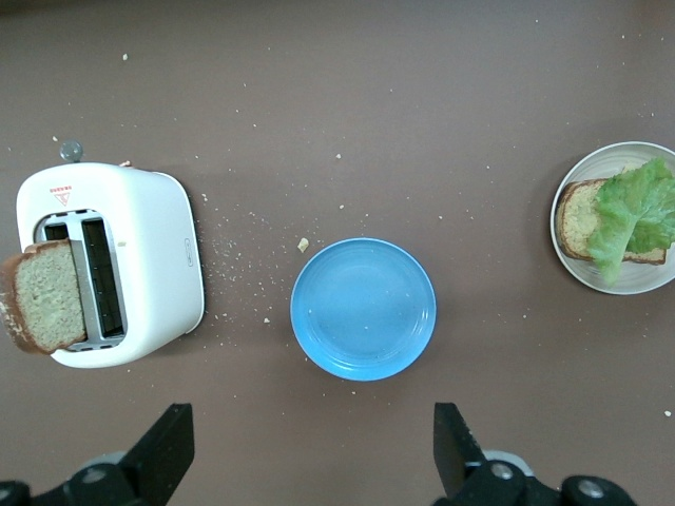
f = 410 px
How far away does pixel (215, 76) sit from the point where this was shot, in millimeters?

560

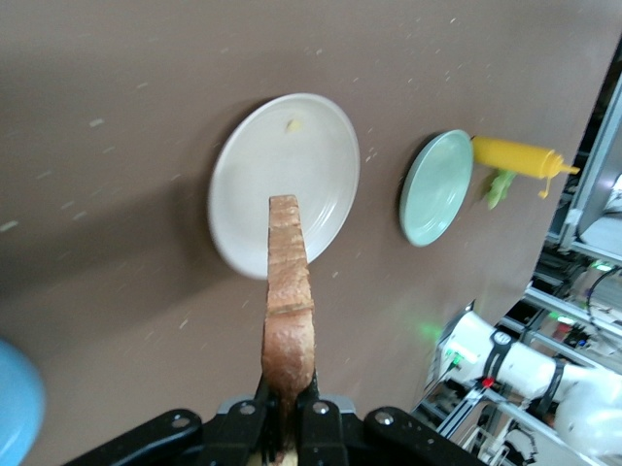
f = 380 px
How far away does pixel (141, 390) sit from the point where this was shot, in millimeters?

387

